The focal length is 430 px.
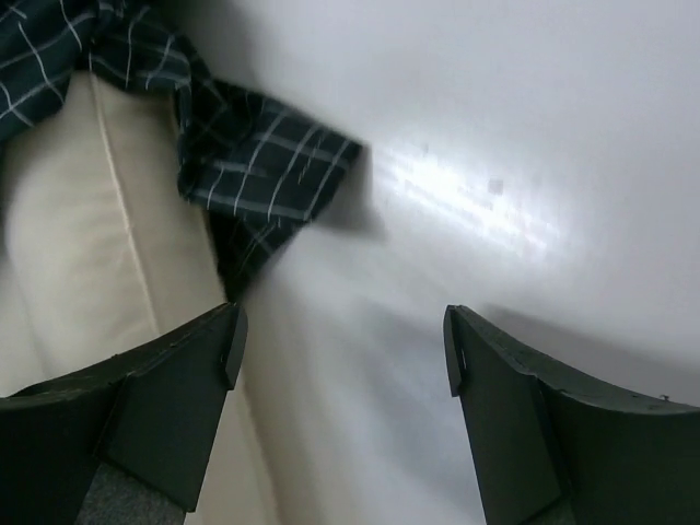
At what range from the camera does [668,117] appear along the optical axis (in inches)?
4.93

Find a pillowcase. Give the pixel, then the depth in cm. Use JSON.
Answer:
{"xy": [258, 164], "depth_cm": 18.9}

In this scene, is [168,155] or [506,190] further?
[168,155]

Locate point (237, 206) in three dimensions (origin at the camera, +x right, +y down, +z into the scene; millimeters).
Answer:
(-52, -23, 186)

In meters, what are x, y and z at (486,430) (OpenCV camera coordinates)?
(0.033, 0.043, 0.108)

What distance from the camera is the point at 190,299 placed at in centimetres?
19.4

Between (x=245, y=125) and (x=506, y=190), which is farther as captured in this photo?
(x=245, y=125)

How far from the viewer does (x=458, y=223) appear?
0.162 m

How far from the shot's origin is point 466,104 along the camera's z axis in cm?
15.9

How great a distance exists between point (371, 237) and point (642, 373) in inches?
4.25

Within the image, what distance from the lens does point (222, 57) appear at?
0.764ft

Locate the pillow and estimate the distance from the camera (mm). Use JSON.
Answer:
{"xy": [88, 219], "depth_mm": 187}

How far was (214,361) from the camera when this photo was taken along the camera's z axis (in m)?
0.126

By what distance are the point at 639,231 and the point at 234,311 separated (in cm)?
13.3

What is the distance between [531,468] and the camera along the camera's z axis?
0.259ft

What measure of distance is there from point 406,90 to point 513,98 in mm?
44

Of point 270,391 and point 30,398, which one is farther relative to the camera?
point 270,391

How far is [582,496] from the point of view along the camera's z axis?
0.063 meters

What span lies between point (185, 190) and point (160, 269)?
0.037 m
